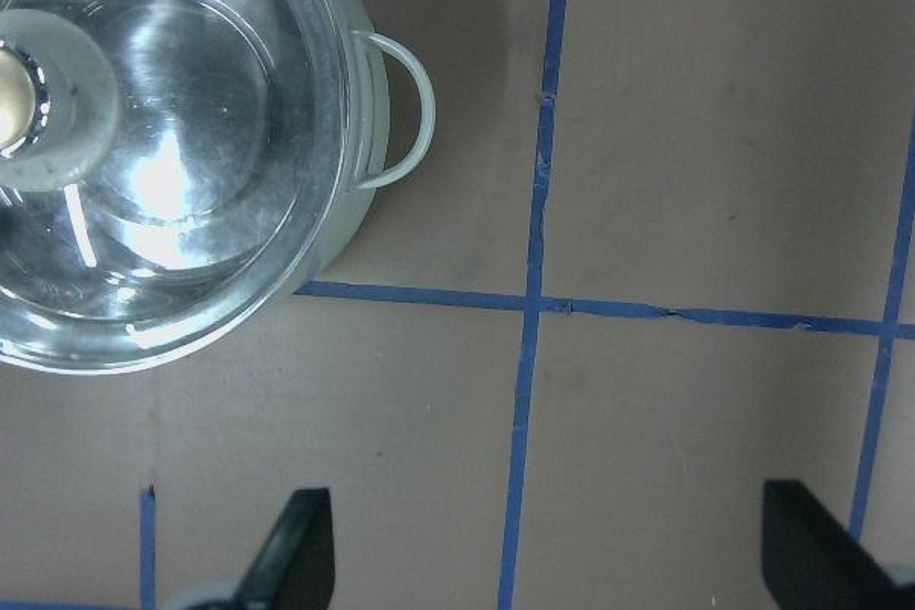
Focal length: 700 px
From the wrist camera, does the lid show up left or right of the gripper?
left

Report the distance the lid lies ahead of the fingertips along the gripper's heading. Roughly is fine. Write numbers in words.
twenty-four centimetres

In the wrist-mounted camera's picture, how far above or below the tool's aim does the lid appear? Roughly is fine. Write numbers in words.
up by thirteen centimetres

